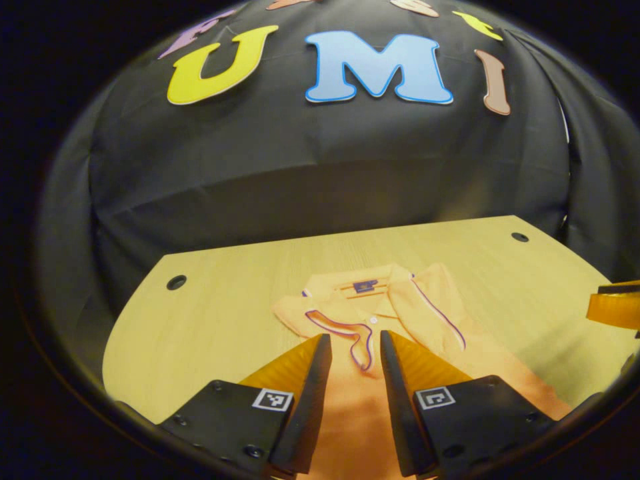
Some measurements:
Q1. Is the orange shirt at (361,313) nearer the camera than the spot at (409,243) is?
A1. Yep

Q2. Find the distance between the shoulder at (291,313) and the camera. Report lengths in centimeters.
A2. 27.0

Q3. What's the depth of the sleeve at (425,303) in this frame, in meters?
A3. 0.243

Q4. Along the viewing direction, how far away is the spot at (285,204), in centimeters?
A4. 50.7

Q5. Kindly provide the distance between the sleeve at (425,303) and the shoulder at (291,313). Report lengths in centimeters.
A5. 17.9

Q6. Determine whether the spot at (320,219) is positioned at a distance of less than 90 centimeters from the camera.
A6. Yep

